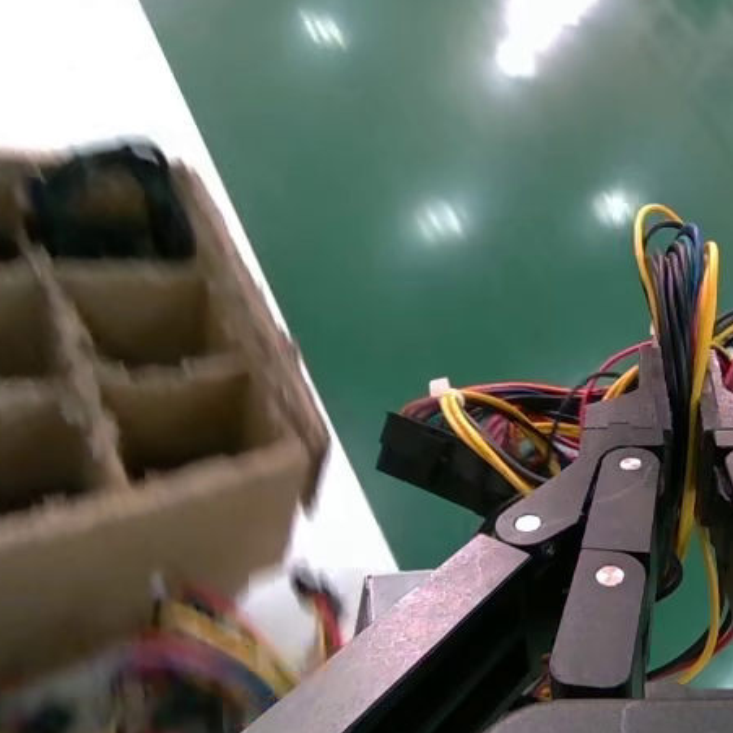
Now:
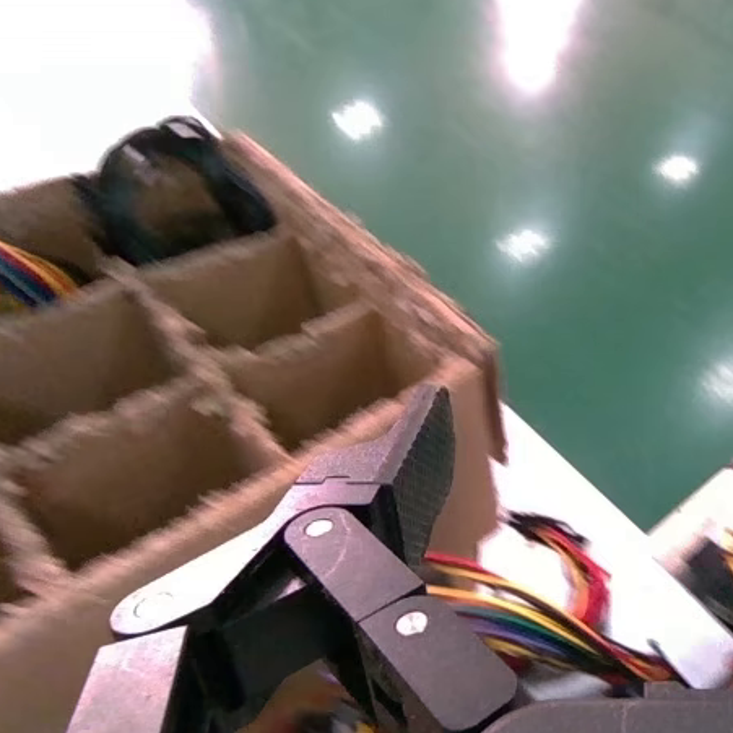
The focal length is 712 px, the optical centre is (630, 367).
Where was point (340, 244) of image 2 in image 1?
[241, 304]
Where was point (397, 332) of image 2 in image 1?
[259, 395]
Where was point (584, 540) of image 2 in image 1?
[343, 618]
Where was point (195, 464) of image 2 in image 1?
[40, 447]
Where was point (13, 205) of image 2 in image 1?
out of view
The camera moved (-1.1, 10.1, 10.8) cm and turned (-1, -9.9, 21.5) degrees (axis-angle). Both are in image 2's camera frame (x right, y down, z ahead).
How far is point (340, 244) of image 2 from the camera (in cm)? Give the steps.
In image 1: (241, 304)
Lens distortion: small
With the camera's turn undone = (241, 304) rotated by (1, 9.9, -21.5) degrees = (387, 411)
Disparity in y = 411 − 244 = 167 px
Pixels from centre = 411 − 367 = 44 px
Depth = (focal length × move down − pixels from centre × move ahead) / disparity = (712 × 10.1 − 44 × 10.8) / 167 = (7191.2 − 475.2) / 167 = 6716 / 167 = 40.2 cm
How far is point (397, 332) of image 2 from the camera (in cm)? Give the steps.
In image 1: (259, 395)
Lens distortion: small
With the camera's turn undone = (259, 395) rotated by (1, 9.9, -21.5) degrees = (432, 484)
Disparity in y = 484 − 332 = 152 px
Pixels from centre = 484 − 367 = 117 px
Depth = (focal length × move down − pixels from centre × move ahead) / disparity = (712 × 10.1 − 117 × 10.8) / 152 = (7191.2 − 1263.6) / 152 = 5927.6 / 152 = 39.0 cm
